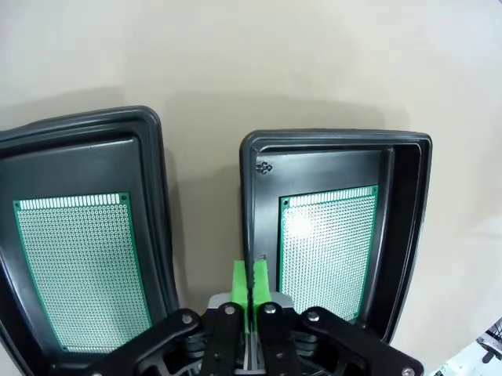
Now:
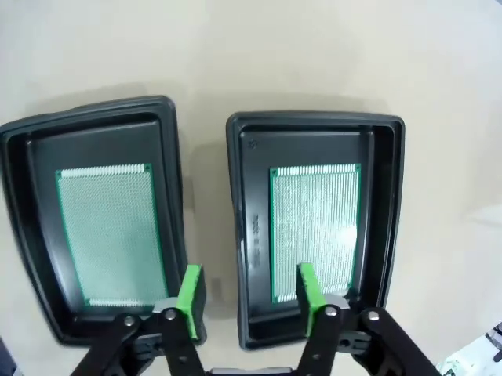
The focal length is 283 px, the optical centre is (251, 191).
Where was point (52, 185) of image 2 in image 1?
[11, 217]
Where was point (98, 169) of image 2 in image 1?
[64, 199]
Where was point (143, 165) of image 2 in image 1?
[118, 195]
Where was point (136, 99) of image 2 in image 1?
[108, 112]
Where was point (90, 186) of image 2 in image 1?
[55, 220]
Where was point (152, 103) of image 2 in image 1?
[130, 116]
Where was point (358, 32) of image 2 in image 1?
[379, 33]
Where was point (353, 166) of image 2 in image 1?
[370, 189]
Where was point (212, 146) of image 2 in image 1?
[208, 169]
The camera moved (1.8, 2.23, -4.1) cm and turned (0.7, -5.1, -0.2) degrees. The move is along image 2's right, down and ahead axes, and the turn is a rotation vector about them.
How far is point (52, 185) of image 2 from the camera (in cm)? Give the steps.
Same point in image 1: (11, 217)
Lens distortion: too large to triangulate
Depth: about 18.2 cm
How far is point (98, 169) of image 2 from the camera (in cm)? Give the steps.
Same point in image 1: (64, 199)
Lens distortion: too large to triangulate
Depth: about 18.8 cm
